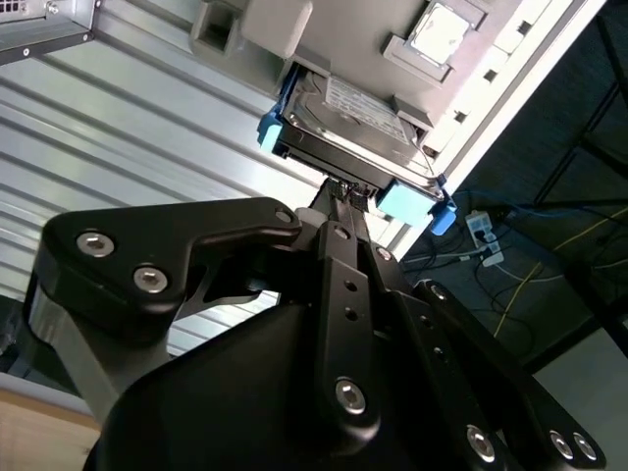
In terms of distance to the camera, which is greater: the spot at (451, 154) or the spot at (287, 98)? the spot at (451, 154)
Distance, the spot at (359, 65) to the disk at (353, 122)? roughly 107 millimetres
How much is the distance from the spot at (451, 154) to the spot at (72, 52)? roughly 348 millimetres
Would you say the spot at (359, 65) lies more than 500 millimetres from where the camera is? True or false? false
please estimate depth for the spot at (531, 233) roughly 1307 millimetres
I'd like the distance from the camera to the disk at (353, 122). roughly 235 millimetres
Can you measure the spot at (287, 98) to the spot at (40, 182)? roughly 322 millimetres
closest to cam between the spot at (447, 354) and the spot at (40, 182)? the spot at (447, 354)
